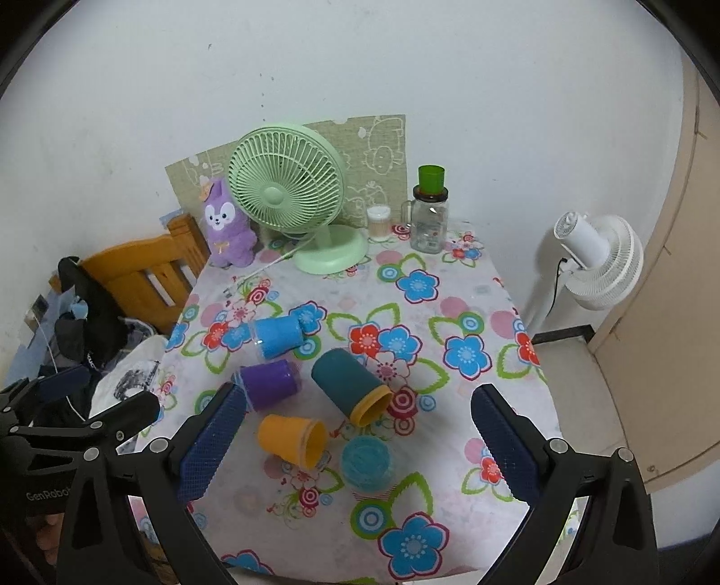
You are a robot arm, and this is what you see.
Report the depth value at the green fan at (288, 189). 39.1 centimetres
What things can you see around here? A table with a floral cloth, several colourful cups, a green fan, a purple plush toy, a glass jar with a green top, a white fan and a wooden chair.
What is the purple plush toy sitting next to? The purple plush toy is sitting next to the green fan on the table.
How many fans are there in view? Two fans
